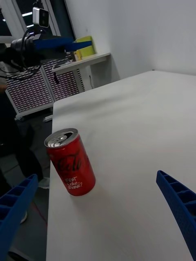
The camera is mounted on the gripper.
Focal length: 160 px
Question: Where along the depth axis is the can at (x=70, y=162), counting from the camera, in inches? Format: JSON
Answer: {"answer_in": 8.9}

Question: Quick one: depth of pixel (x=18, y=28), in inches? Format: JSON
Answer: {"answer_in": 115.5}

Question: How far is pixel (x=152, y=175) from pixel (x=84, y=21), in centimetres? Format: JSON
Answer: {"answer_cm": 245.4}

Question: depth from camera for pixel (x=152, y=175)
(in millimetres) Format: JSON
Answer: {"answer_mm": 261}

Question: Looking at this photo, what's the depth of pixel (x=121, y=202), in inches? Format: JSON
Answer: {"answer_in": 9.1}

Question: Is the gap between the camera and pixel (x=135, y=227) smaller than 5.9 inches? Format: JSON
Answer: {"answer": false}

